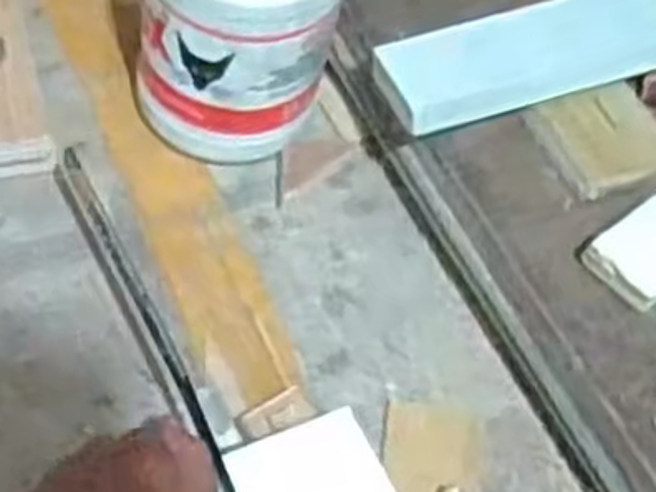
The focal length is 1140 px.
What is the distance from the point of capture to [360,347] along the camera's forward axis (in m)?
0.565

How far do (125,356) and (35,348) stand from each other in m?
0.043

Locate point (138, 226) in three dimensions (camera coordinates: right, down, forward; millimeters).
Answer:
(-96, -10, 569)

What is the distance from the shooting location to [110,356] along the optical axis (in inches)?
21.12

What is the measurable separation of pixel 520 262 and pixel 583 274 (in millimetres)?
28

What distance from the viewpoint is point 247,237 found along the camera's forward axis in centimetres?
58.6

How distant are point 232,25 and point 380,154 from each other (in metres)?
0.138

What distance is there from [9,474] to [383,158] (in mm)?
258

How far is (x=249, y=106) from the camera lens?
554 millimetres

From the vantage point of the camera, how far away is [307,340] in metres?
0.560

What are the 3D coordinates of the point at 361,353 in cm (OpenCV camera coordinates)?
(1.6, 5.3, 56.4)

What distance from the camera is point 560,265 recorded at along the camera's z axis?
21.24 inches

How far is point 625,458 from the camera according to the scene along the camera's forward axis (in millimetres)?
502

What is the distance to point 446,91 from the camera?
54.8cm

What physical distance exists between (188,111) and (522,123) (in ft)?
0.544

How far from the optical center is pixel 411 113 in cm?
54.3

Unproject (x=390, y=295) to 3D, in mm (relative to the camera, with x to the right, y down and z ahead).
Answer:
(30, 25, 584)

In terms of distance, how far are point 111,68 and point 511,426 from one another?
294mm
